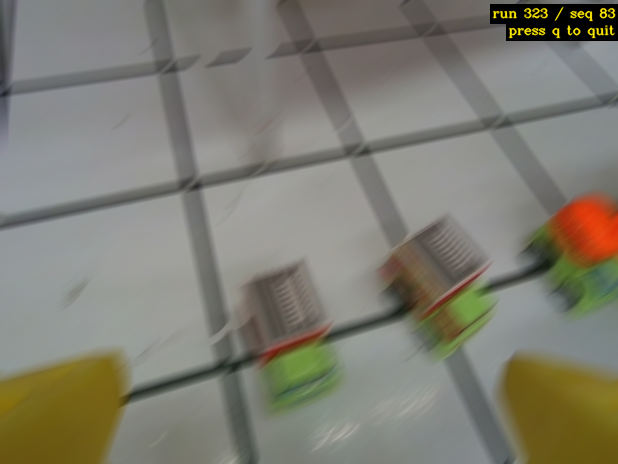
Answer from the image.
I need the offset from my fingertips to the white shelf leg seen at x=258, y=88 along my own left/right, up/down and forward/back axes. 2.3 cm left, 5.5 cm up, 10.9 cm forward
